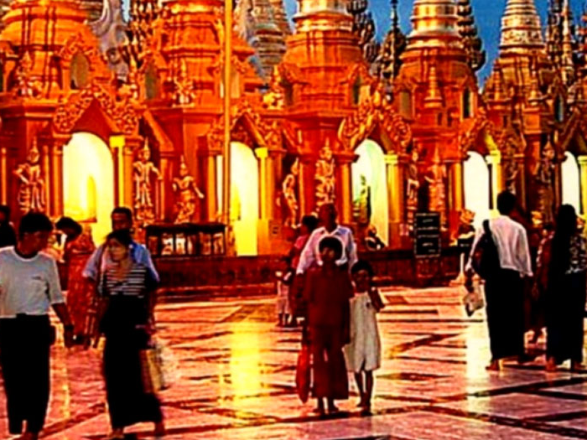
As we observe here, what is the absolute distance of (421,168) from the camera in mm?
38109

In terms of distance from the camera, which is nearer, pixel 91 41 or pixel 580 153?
pixel 91 41

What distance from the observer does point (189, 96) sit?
31.5 m

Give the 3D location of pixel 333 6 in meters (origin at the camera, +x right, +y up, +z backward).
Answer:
(0.96, 5.17, -36.54)

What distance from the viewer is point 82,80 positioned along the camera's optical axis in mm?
30387

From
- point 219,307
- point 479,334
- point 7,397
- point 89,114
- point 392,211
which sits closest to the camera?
point 7,397

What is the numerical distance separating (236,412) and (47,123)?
18.2 metres

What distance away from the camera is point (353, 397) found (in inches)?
476

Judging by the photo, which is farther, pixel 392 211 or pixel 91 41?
pixel 392 211

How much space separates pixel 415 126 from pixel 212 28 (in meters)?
7.17

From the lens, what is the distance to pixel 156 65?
32667 mm

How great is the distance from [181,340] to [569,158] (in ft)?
90.2

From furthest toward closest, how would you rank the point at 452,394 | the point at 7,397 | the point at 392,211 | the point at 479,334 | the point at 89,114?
the point at 392,211 > the point at 89,114 > the point at 479,334 > the point at 452,394 > the point at 7,397

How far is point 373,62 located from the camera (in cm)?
6271

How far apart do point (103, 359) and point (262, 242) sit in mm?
22871

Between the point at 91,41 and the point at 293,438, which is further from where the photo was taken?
the point at 91,41

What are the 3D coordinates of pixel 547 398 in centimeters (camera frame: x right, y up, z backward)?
(199, -140, -1209)

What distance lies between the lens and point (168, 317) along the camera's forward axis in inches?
846

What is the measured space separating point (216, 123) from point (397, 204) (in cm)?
697

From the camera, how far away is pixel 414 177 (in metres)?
37.2

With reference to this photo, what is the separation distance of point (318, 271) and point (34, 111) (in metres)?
18.4

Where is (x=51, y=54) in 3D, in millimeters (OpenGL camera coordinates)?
(-4864, 3337, -30198)

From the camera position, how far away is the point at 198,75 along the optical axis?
32.7 meters
